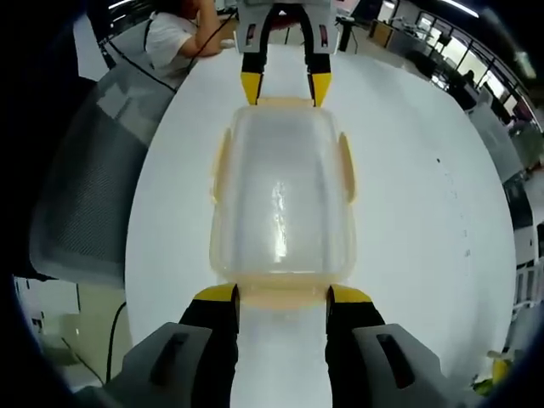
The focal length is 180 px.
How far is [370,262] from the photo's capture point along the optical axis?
0.658 ft

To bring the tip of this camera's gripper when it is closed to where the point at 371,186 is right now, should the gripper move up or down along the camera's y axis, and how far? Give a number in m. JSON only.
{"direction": "up", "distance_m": 0.084}

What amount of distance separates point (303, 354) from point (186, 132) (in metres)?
0.380

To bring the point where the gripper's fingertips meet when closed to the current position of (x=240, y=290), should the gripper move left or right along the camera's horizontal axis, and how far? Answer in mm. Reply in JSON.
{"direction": "left", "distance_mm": 36}

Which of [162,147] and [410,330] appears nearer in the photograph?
[410,330]

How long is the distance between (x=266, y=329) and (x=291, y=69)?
0.519 meters

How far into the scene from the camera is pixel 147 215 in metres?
0.215

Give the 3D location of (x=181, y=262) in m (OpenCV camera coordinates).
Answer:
(-0.122, 0.070, 0.196)

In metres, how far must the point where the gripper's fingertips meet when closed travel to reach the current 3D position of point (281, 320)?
0.089

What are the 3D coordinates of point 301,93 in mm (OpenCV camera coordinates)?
(46, -229, 311)

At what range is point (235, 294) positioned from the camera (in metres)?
0.091

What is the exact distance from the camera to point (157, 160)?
0.249 metres

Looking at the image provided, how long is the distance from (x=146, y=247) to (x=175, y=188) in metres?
0.097

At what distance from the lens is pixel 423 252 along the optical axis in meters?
0.204

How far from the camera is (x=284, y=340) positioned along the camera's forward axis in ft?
0.547

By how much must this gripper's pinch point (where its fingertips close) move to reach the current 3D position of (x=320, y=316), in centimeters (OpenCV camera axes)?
(3.7, 7.3, 5.0)

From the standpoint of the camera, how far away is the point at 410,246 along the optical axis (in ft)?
0.681

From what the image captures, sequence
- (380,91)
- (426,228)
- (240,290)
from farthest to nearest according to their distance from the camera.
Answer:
(380,91), (426,228), (240,290)

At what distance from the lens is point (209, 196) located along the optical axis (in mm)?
227

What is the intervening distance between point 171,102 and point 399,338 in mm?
490

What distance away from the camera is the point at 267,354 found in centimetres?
15.9

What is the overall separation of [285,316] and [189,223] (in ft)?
0.543

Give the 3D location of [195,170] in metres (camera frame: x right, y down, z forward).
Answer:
(-0.122, -0.053, 0.241)

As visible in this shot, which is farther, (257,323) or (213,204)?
(213,204)

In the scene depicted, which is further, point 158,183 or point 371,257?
point 158,183

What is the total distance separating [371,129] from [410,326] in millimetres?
341

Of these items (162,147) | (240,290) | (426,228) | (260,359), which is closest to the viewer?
(240,290)
